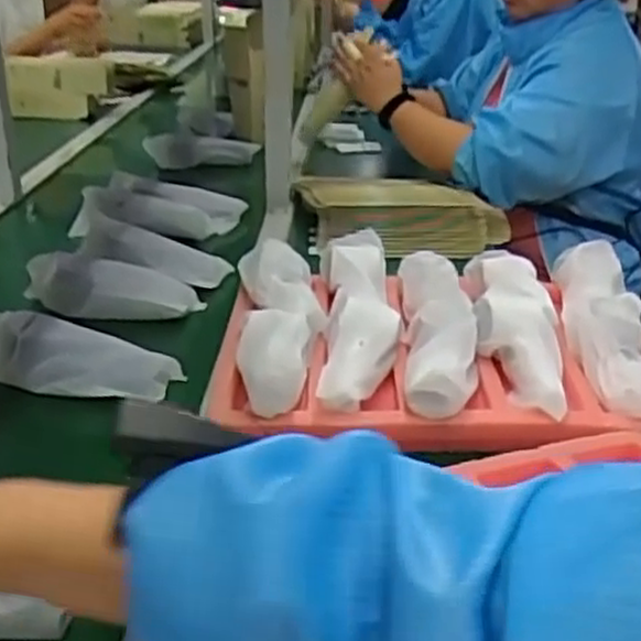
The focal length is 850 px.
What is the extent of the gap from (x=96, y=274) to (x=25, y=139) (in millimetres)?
740

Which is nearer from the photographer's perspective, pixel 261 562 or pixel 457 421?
pixel 261 562

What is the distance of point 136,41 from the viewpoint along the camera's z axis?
7.899 ft

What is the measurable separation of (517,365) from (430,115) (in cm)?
69.9

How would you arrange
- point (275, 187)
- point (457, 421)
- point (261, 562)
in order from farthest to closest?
point (275, 187)
point (457, 421)
point (261, 562)

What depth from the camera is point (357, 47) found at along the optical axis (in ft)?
4.750

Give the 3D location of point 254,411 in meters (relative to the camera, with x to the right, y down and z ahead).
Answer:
(-0.054, 0.076, 0.707)

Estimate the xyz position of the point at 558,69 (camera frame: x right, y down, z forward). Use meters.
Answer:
(0.372, -0.391, 1.305)

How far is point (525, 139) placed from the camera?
1.283 m

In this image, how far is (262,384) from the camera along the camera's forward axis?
70.6 centimetres

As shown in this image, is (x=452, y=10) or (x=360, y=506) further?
(x=452, y=10)

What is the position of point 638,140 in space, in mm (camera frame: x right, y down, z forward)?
(506, -287, 1326)

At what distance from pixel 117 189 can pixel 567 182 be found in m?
0.682

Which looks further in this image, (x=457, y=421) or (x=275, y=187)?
(x=275, y=187)

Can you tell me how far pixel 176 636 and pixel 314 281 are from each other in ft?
2.015

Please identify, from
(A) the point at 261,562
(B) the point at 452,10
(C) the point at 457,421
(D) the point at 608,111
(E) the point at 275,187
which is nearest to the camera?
(A) the point at 261,562

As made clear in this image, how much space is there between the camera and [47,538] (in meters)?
0.350

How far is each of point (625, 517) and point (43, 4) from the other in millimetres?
2517

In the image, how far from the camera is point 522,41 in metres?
1.348

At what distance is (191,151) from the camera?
1.458 meters

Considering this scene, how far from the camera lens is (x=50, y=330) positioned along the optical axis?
80.2 cm

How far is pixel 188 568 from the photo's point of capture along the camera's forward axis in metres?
0.331

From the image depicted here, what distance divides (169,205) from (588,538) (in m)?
0.944
